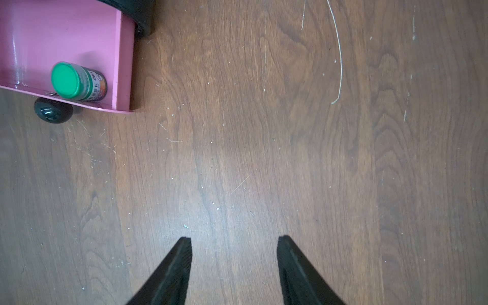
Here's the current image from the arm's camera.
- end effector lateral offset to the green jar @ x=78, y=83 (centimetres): left: 15.9
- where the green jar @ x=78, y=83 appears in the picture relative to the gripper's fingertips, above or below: above
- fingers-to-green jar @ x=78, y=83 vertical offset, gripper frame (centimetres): up: 6.8
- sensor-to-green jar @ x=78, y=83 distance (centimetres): 17.0
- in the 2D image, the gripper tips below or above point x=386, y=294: above
